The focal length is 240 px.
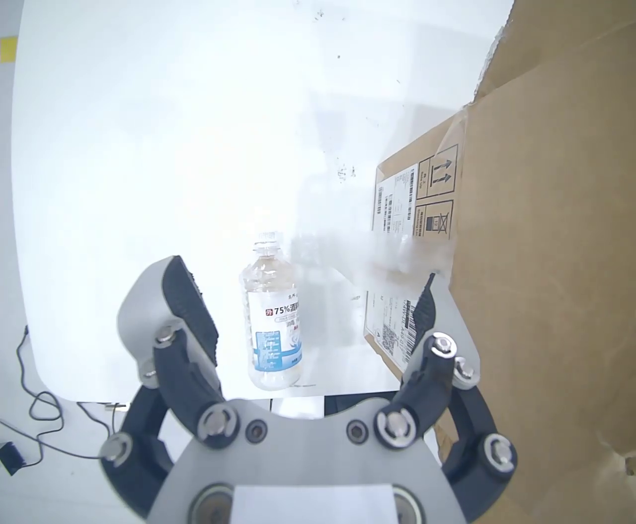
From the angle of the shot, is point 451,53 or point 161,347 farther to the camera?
point 451,53

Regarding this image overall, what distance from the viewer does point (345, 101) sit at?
0.952 feet

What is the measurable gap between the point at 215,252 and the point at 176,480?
26.8 centimetres

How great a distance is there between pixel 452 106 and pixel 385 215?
20.0cm

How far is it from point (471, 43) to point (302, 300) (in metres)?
0.428

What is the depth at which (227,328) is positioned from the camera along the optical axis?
31.1cm

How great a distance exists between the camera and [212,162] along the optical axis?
0.280 m

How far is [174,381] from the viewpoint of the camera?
0.067m

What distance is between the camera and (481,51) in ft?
0.997

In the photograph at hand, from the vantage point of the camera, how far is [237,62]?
267mm

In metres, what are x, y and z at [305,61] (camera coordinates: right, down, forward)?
(-0.004, -0.248, 0.277)

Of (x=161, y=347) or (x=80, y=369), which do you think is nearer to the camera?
(x=161, y=347)

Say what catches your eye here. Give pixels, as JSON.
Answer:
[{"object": "clear labelled bottle", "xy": [273, 317]}]

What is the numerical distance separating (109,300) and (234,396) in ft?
0.677

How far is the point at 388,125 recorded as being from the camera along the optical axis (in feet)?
0.990

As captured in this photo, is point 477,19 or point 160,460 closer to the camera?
point 160,460

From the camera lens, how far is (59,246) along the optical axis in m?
0.269

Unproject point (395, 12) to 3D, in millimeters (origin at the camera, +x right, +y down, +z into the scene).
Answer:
(112, -327, 280)
